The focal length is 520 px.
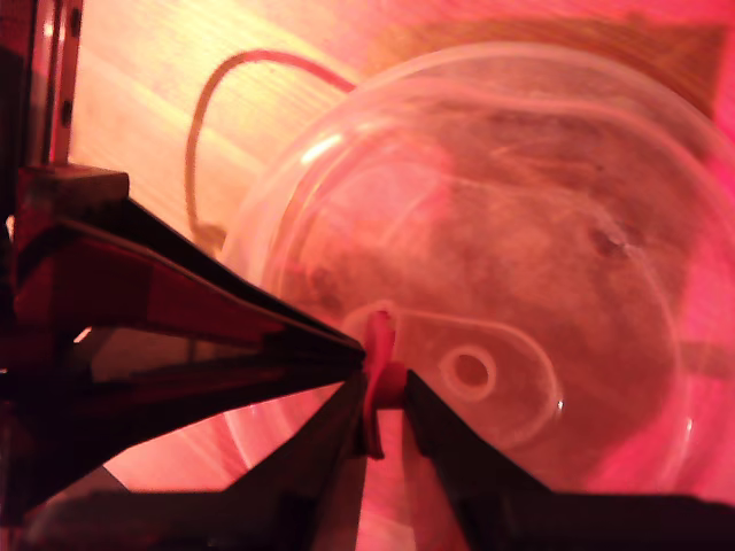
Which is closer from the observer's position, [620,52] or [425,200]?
[620,52]

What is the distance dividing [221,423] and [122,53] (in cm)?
16.8

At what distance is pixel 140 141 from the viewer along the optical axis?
0.751 ft

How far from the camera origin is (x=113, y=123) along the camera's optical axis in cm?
23.3

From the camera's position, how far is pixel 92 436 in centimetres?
12.2

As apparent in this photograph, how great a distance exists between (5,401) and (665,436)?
182 millimetres

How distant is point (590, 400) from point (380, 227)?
0.094 meters

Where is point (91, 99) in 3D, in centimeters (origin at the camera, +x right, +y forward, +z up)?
(-12.7, 23.6, 7.9)

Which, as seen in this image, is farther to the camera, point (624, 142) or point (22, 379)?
point (624, 142)

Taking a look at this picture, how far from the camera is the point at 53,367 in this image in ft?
0.413

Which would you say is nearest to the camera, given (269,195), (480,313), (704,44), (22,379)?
(22,379)

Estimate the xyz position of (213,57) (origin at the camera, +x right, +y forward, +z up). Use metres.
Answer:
(-0.064, 0.210, 0.087)

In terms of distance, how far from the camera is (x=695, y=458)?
0.543 feet

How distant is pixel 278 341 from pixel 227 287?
0.95 inches

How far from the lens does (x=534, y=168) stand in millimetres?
171

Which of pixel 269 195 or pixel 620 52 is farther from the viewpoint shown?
pixel 269 195

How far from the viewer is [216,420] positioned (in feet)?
0.781

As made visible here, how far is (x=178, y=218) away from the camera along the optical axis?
228 millimetres

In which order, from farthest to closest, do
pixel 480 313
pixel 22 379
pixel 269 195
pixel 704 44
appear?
1. pixel 269 195
2. pixel 480 313
3. pixel 704 44
4. pixel 22 379

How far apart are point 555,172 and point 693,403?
0.084 m

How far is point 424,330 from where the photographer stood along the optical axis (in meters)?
0.193

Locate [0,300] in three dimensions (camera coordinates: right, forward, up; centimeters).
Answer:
(-7.6, 10.7, -0.5)

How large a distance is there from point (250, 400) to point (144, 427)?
26 mm
